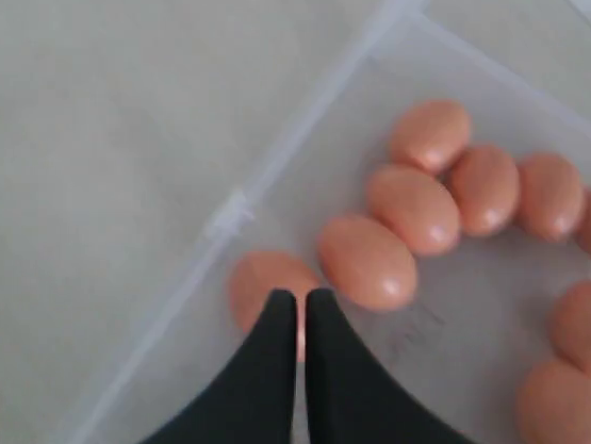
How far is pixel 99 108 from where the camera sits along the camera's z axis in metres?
0.302

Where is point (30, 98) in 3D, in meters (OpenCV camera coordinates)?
(-0.148, -0.069, 0.295)

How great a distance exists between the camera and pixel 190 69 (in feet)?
1.068

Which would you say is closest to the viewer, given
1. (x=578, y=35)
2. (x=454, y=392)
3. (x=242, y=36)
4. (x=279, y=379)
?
(x=279, y=379)

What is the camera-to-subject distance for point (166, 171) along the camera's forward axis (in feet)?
0.974

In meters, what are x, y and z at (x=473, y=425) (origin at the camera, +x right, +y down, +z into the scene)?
(0.095, 0.108, 0.288)

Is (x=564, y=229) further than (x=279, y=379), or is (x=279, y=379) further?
(x=564, y=229)

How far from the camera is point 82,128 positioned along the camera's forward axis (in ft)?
0.969

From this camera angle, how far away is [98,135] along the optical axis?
29.6 cm

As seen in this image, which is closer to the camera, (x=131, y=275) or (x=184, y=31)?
(x=131, y=275)

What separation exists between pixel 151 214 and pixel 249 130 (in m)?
0.079

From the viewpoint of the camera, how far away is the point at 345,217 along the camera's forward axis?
0.268m

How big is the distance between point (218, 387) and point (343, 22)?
336 mm

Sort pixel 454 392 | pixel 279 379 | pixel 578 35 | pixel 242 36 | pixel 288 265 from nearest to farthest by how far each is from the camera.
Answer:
1. pixel 279 379
2. pixel 288 265
3. pixel 454 392
4. pixel 242 36
5. pixel 578 35

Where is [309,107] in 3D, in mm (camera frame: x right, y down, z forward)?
(9, -74, 335)

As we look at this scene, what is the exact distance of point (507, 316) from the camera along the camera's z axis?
1.032 ft

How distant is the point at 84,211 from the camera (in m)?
0.279

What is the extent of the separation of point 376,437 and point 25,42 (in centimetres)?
32.1

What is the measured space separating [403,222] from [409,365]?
7.9cm

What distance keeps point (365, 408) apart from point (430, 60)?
1.129 feet

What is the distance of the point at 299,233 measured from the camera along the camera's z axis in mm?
303

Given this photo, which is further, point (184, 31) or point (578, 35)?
point (578, 35)

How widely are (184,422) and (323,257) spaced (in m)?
0.197
